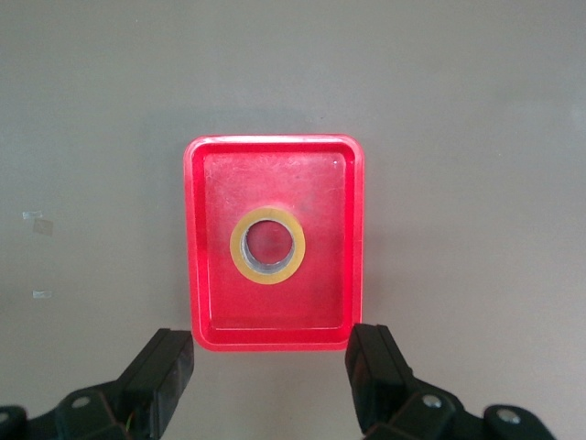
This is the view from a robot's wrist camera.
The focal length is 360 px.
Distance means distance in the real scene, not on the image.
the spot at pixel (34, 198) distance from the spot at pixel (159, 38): 317 millimetres.
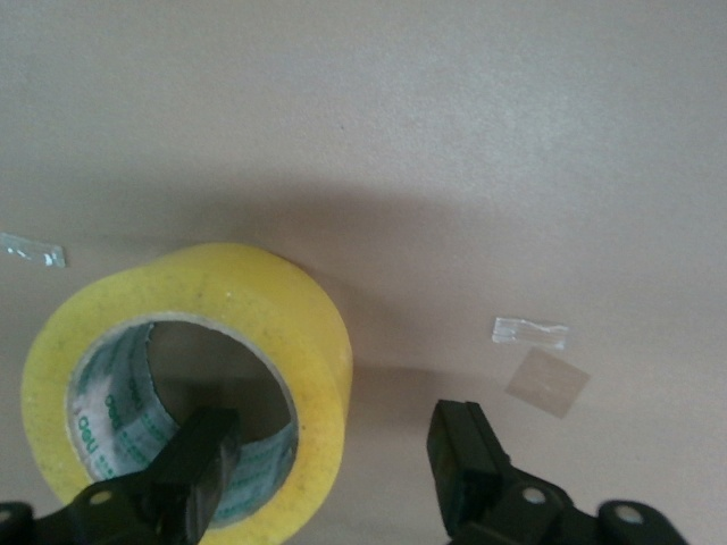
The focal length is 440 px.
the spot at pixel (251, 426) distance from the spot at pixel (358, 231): 102 millimetres.
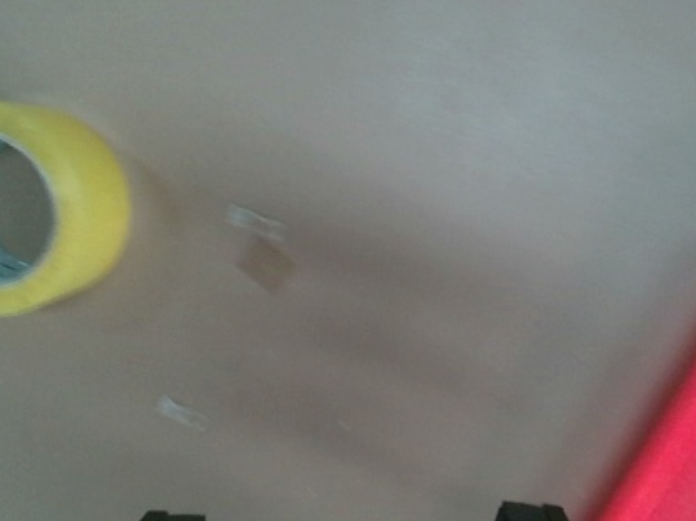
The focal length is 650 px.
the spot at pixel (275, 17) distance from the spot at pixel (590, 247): 211 millimetres.
